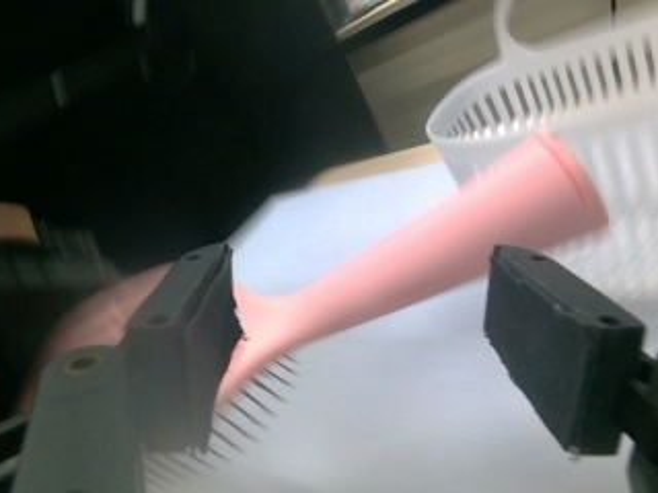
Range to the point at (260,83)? ~120.8 centimeters
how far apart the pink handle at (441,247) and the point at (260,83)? ~119.2 centimeters
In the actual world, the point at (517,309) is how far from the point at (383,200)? ~33.7 centimeters
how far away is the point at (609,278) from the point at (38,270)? ~23.6 centimeters
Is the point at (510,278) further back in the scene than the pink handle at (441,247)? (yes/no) no
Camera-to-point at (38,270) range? ~17.1 centimeters
